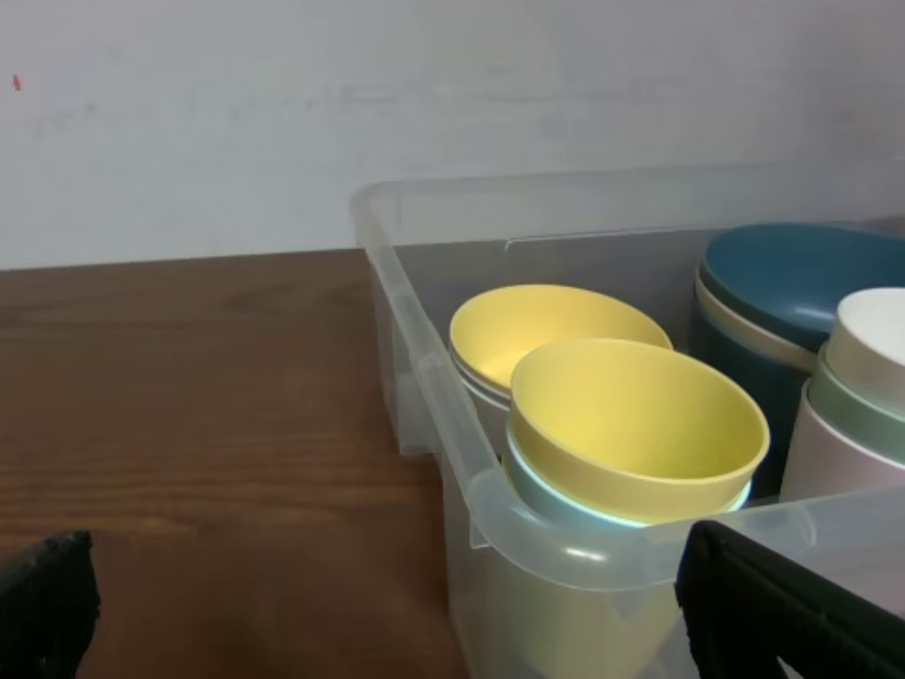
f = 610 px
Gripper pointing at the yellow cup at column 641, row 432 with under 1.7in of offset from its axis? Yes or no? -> no
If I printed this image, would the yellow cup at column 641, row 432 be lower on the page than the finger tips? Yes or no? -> no
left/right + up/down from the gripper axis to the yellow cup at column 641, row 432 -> 3.8in right, then 2.1in down
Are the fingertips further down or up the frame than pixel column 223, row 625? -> up
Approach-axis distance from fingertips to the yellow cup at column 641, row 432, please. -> roughly 4.4in
